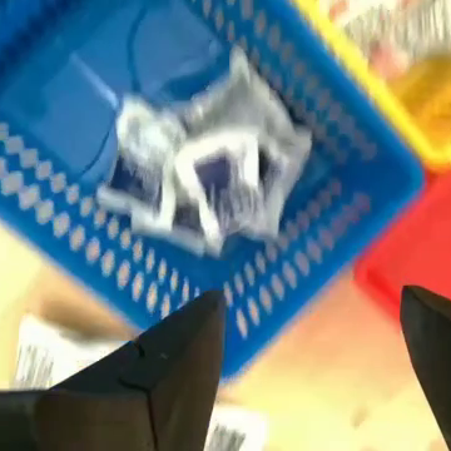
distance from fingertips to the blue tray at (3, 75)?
14.5 cm.

